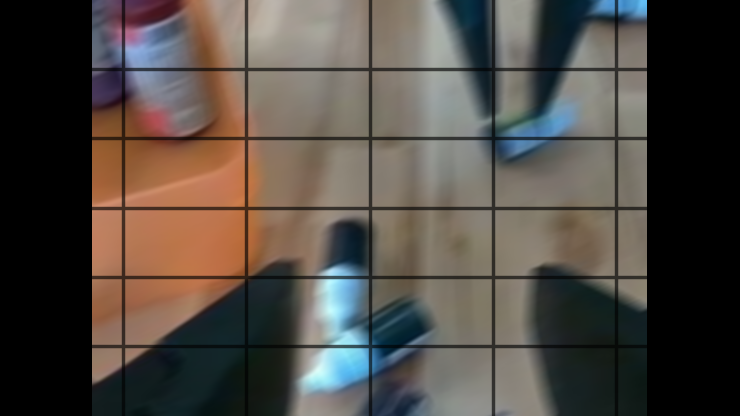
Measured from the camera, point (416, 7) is 16 in away.
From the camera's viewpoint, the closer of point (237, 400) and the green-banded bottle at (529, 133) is point (237, 400).
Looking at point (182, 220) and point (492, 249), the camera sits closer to point (182, 220).
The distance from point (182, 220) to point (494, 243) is 5 in.
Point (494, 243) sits 11 in from the camera.
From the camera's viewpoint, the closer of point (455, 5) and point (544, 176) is point (455, 5).
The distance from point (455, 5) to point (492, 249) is 4 in.
